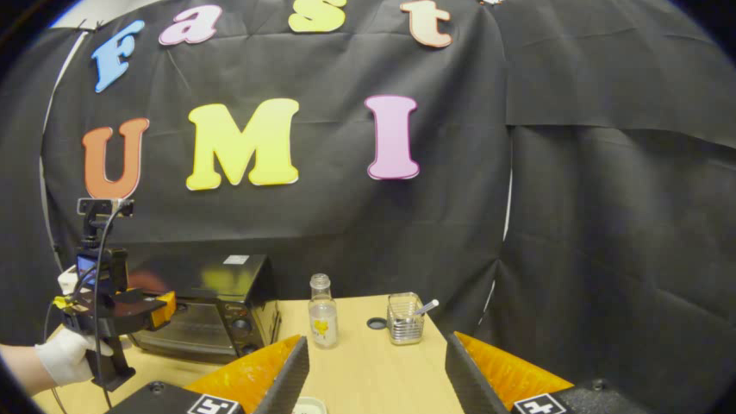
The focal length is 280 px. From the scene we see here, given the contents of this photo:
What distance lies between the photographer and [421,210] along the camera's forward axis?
35.13 inches

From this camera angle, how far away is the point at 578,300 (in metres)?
0.60

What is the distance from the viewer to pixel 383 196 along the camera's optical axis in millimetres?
866

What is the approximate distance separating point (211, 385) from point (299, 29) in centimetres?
105.1

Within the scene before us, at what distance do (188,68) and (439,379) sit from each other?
122.4 centimetres

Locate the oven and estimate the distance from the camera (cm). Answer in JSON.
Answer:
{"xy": [208, 304], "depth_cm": 40.5}

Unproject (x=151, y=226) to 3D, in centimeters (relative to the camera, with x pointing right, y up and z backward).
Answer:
(-72.9, -5.0, -71.7)

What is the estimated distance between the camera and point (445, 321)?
97.2 cm

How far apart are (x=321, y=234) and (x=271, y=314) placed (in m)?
0.34

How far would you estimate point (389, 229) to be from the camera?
0.88 m

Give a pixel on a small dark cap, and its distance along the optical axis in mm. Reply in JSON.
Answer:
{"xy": [376, 322], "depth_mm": 651}

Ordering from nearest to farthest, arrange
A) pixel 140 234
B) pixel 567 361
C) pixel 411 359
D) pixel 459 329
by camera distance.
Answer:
pixel 411 359
pixel 567 361
pixel 140 234
pixel 459 329

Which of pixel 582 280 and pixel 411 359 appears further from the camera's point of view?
pixel 582 280

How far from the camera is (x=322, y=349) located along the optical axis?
53.6cm

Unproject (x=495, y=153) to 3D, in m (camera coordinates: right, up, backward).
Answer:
(0.451, 0.228, -0.901)

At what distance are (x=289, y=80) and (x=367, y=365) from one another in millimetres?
915

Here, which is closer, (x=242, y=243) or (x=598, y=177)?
(x=598, y=177)

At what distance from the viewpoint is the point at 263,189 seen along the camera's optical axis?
2.624 ft

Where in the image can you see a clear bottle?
(322, 311)

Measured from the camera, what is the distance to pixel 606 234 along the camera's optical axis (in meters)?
0.55
